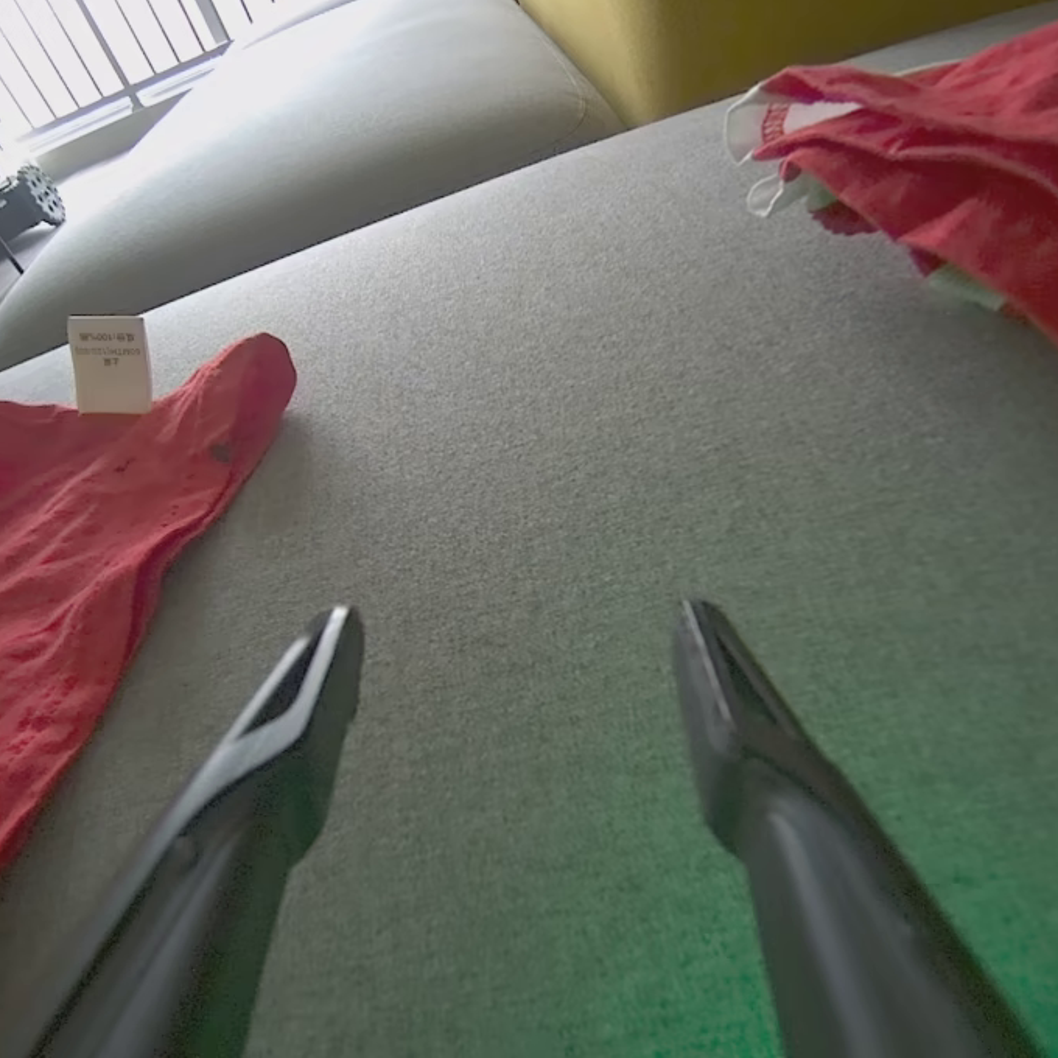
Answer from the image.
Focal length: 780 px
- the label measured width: 25 millimeters
